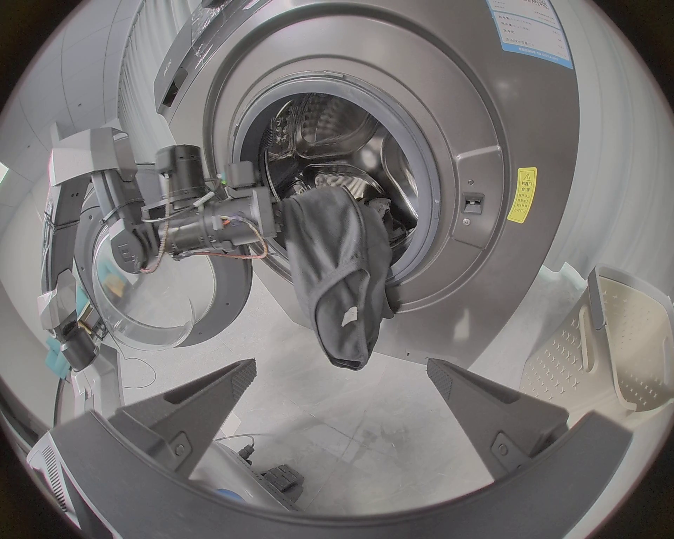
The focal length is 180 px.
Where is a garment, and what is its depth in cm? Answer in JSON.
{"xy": [337, 260], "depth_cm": 22.3}
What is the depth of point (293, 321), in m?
0.668
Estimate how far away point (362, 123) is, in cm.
36.0
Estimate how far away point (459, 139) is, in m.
0.117
